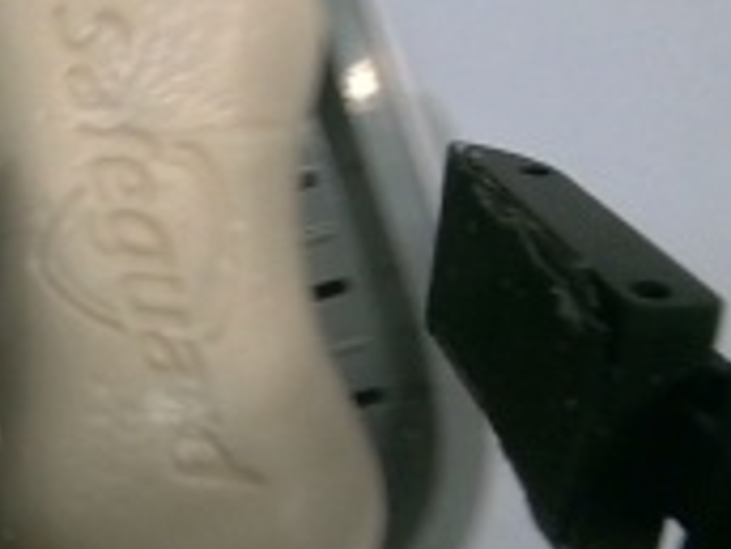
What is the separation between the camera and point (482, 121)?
0.183 m

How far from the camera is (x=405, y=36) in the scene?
0.181m

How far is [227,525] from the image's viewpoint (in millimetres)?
102

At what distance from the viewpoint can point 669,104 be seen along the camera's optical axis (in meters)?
0.195

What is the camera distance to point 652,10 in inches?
7.73

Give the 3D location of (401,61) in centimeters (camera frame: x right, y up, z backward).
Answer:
(0.6, 4.0, -18.0)

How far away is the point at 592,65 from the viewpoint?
19.1 centimetres

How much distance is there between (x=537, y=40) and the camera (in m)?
0.188

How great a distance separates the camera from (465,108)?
18.2 cm

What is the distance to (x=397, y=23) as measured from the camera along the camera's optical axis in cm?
18.0
